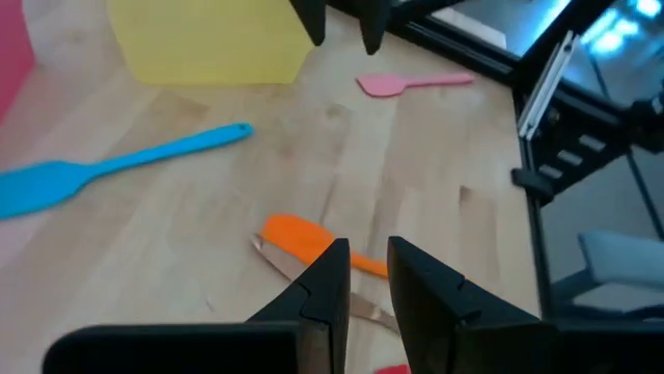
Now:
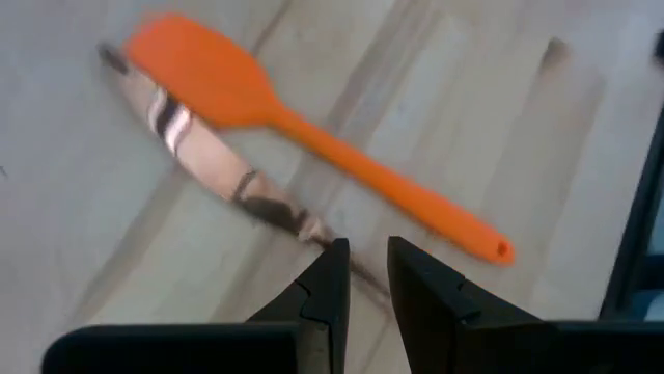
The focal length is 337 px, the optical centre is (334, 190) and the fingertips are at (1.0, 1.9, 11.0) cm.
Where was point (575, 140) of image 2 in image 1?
[491, 235]
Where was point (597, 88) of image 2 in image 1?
[492, 206]
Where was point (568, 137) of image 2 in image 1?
[487, 234]
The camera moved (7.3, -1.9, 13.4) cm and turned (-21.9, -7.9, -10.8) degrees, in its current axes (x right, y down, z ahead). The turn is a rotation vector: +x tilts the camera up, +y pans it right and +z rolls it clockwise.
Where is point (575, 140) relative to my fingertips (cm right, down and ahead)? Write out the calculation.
Same point in image 1: (491, 235)
Lens distortion: small, but the parallax is too slight for a reliable depth
Depth ≈ 19.8 cm
Right of the camera ≈ 14.3 cm
Down from the camera ≈ -3.0 cm
Offset = (right, down, depth) - fingertips = (14.3, -3.0, 19.8) - (1.0, 1.9, 11.0) = (13.3, -4.9, 8.8) cm
If I closed now, would that point be between the fingertips? no
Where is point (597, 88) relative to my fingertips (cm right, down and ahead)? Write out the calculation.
Same point in image 1: (492, 206)
Lens distortion: small, but the parallax is too slight for a reliable depth
Depth ≈ 20.8 cm
Right of the camera ≈ 16.4 cm
Down from the camera ≈ -6.4 cm
Offset = (right, down, depth) - fingertips = (16.4, -6.4, 20.8) - (1.0, 1.9, 11.0) = (15.4, -8.3, 9.8) cm
If I closed now, would that point be between the fingertips? no
